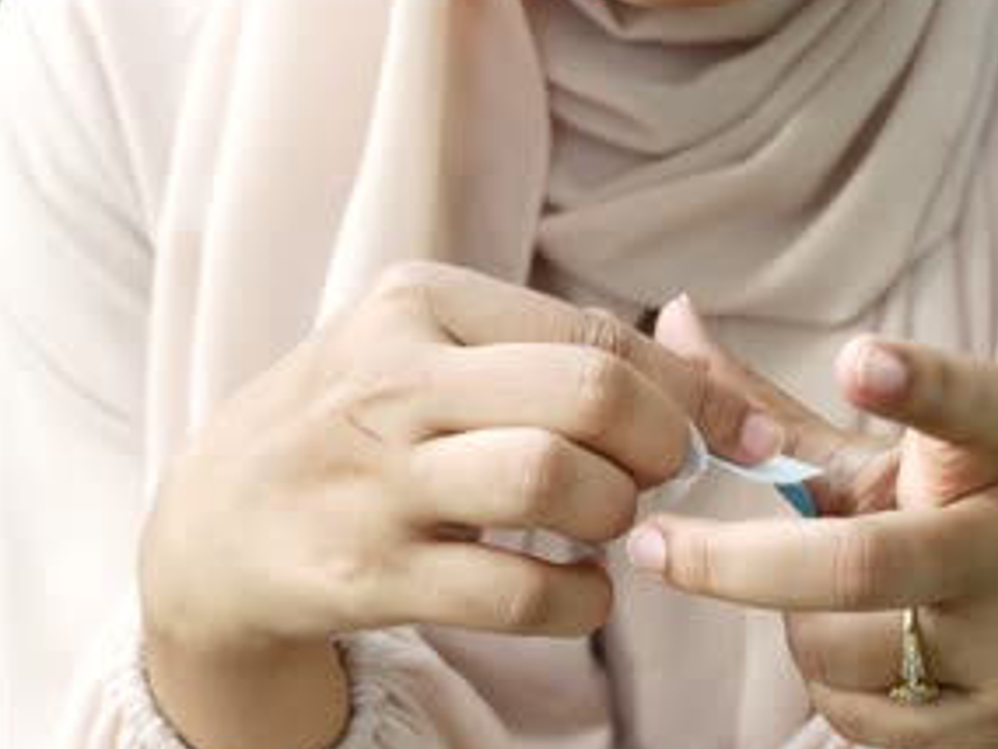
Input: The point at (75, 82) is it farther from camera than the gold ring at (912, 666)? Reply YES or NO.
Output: YES.
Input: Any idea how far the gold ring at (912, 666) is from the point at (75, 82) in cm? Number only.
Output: 23.9
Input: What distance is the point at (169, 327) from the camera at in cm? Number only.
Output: 65.4
